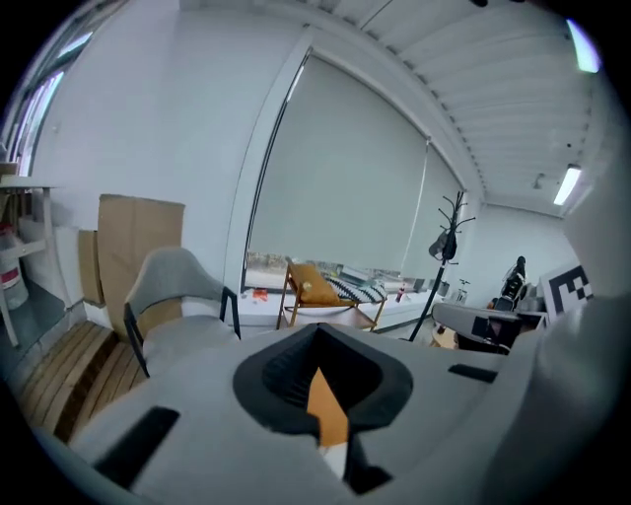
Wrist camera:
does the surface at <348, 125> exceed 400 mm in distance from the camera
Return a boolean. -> true
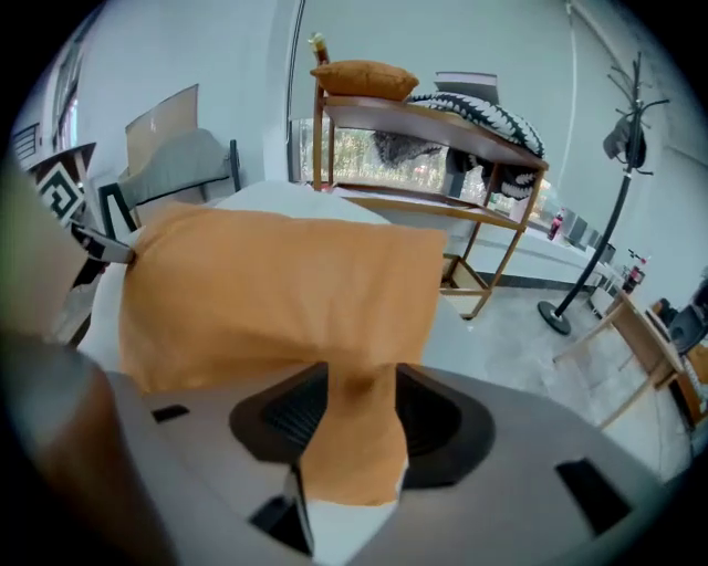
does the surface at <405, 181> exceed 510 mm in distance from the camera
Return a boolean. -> true
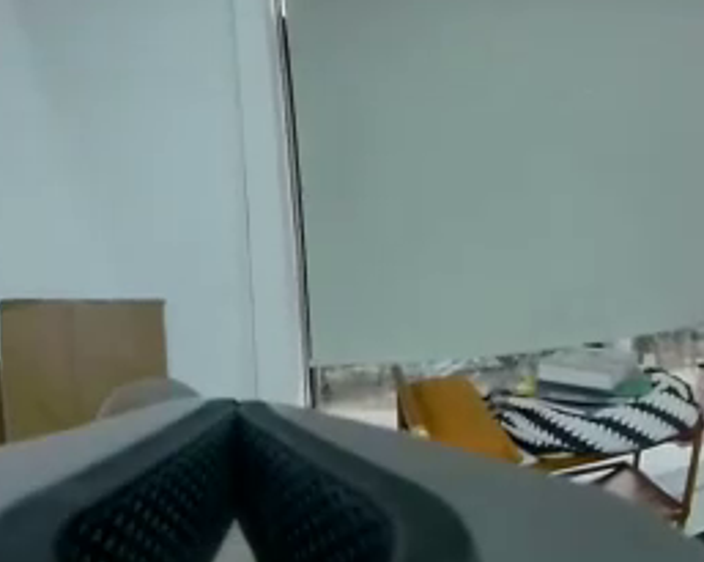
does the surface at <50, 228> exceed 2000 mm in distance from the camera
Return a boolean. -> false
